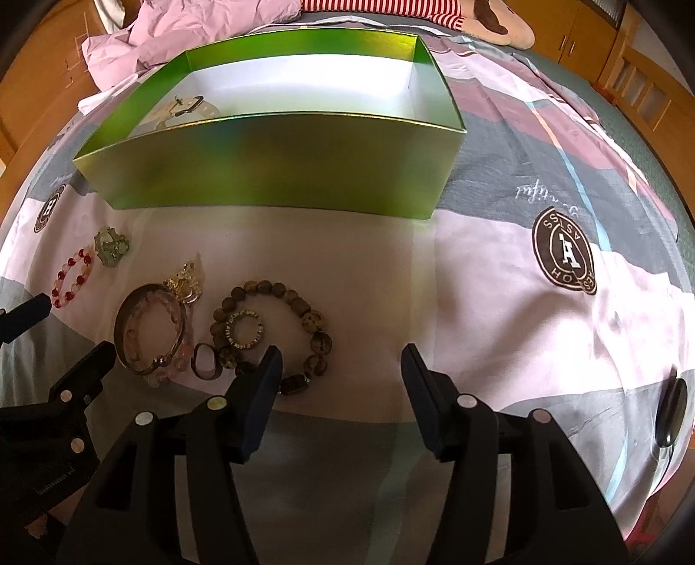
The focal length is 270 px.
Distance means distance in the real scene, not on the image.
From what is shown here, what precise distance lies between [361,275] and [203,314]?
93 mm

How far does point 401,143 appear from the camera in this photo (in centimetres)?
11.1

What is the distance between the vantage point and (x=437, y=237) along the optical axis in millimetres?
159

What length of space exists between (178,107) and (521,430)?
10.43 inches

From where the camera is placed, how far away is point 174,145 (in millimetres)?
114

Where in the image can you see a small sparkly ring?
[245, 328]

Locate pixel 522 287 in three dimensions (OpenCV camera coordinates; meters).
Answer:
(0.116, 0.003, 0.146)

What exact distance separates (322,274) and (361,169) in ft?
0.198

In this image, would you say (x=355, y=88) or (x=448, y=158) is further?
(x=355, y=88)

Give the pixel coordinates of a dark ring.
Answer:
[205,367]

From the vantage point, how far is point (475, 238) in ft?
0.524

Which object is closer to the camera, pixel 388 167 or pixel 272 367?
pixel 272 367

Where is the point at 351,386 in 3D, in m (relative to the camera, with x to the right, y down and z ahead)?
(0.004, 0.050, 0.125)

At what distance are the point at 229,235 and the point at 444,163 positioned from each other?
0.435ft

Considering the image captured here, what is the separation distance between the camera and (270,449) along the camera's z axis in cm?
11.1

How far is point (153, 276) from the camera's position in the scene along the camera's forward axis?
0.479ft

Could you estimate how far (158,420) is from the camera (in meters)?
0.063

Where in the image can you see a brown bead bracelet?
[278,330]

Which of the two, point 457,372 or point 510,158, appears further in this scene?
point 510,158

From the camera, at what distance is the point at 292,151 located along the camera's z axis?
122mm
